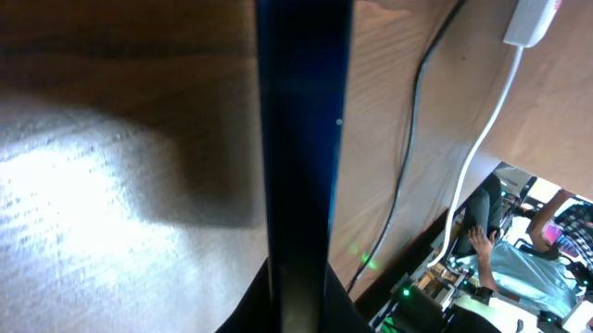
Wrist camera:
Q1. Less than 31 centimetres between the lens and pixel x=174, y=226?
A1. yes

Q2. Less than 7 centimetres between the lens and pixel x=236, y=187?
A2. no

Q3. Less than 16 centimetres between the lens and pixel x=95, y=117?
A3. yes

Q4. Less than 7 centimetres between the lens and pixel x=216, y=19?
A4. no

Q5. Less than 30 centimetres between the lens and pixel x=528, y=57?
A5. no

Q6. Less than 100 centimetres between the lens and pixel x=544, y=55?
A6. yes

